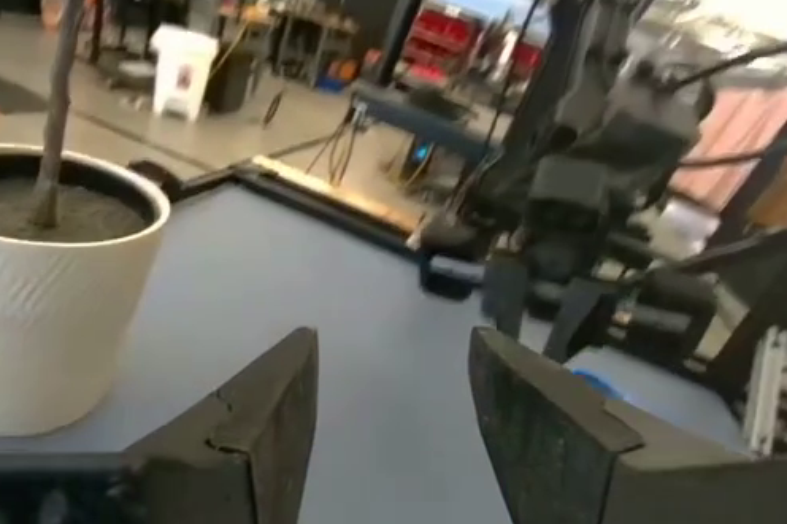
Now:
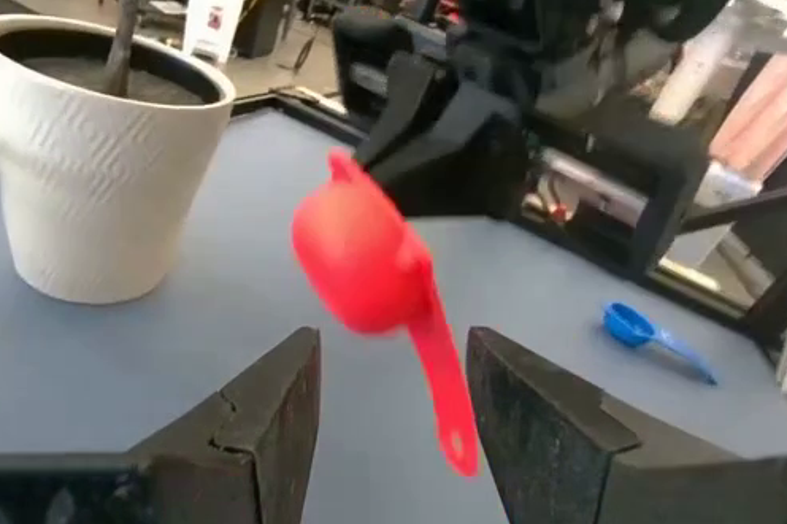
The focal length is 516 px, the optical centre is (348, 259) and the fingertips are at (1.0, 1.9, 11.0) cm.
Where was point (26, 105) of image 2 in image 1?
out of view
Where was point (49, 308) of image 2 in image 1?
out of view
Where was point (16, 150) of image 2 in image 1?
out of view
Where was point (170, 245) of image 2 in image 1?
[112, 363]
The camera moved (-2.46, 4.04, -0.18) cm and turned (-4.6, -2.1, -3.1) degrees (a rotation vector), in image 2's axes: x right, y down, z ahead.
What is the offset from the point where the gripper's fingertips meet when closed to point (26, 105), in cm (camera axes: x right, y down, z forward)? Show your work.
In image 1: out of view, so can't triangulate
Depth ≈ 23.5 cm
Right of the camera ≈ -14.9 cm
Down from the camera ≈ -7.1 cm
Offset = (right, down, depth) - fingertips = (-14.9, -7.1, 23.5) - (1.0, 1.9, 11.0) = (-15.9, -9.0, 12.5) cm
Between the fingers? no
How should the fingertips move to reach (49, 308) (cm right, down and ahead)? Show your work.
In image 1: out of view, so can't triangulate
Depth ≈ 29.9 cm
Right of the camera ≈ -17.5 cm
Down from the camera ≈ 2.9 cm
Offset = (right, down, depth) - fingertips = (-17.5, 2.9, 29.9) - (1.0, 1.9, 11.0) = (-18.5, 1.0, 18.9) cm
Between the fingers? no
